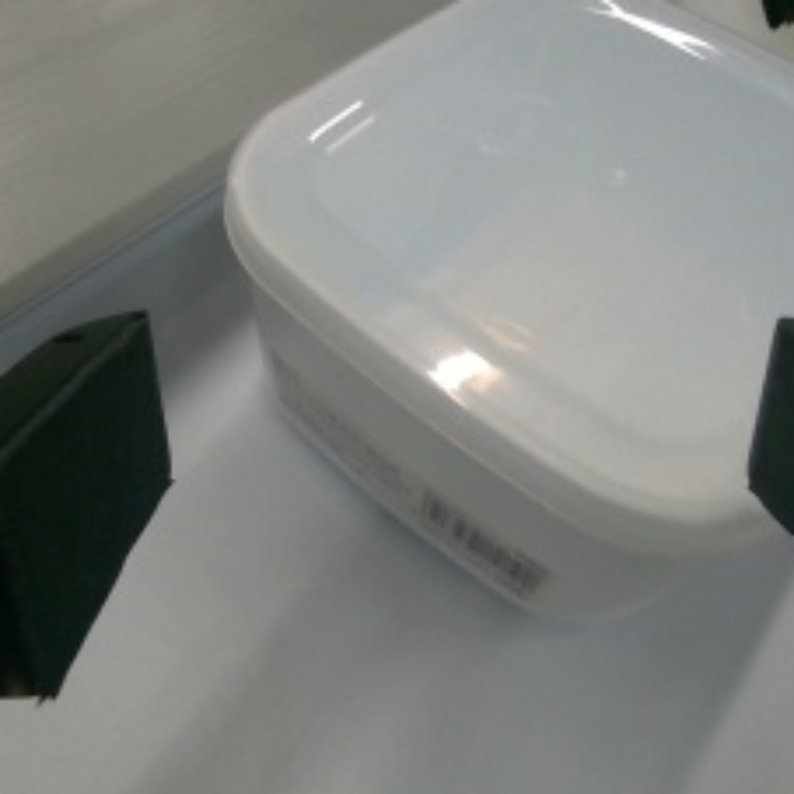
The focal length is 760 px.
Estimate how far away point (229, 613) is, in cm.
15.5
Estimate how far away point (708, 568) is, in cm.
17.1
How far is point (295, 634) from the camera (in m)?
0.154
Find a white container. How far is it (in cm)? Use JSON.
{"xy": [547, 204], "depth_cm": 14.3}
